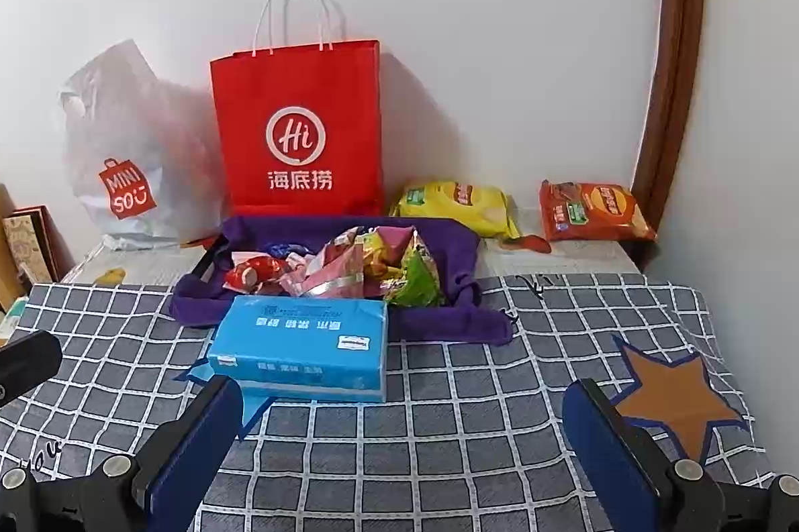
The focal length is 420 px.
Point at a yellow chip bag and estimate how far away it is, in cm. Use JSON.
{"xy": [482, 207], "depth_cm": 60.3}
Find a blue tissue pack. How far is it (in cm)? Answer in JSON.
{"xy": [280, 347], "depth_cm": 33.4}
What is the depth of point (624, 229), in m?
0.60
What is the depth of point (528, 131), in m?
0.62
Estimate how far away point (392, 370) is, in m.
0.39
